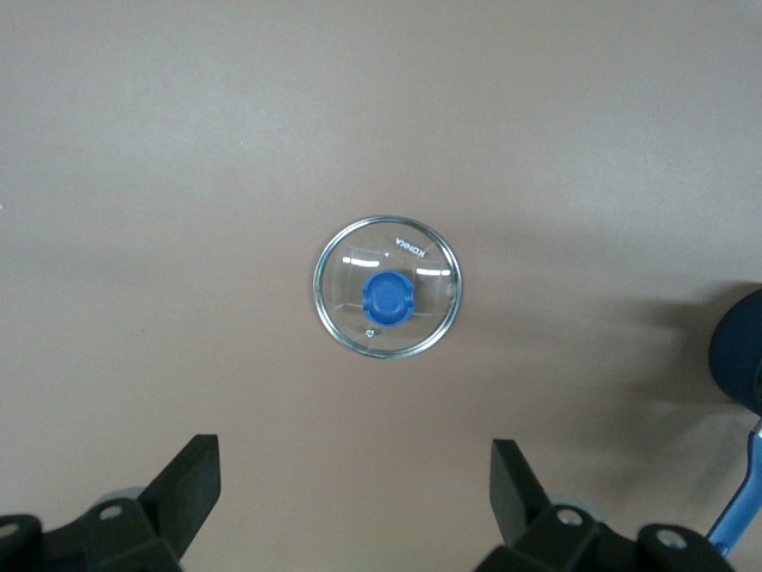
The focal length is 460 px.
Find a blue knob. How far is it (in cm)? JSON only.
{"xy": [387, 291], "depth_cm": 49.7}
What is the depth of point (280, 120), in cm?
50.7
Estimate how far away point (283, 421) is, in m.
0.591
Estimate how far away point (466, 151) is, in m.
0.516
